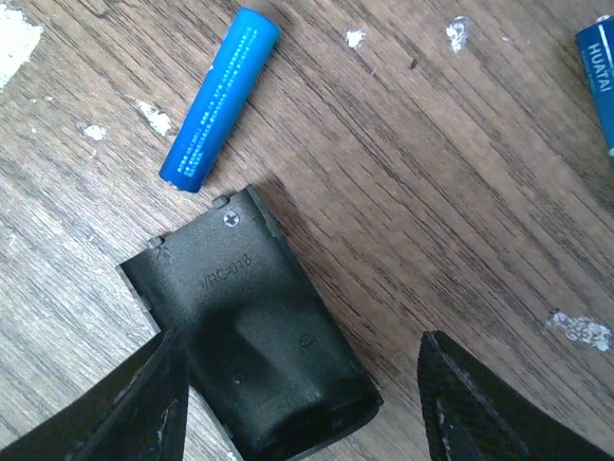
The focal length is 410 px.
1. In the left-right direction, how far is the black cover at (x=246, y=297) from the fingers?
left: 1.8 centimetres
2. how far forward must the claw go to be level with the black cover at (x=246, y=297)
1.2 centimetres
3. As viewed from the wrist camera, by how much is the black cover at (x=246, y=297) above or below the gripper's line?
up: 0.7 centimetres
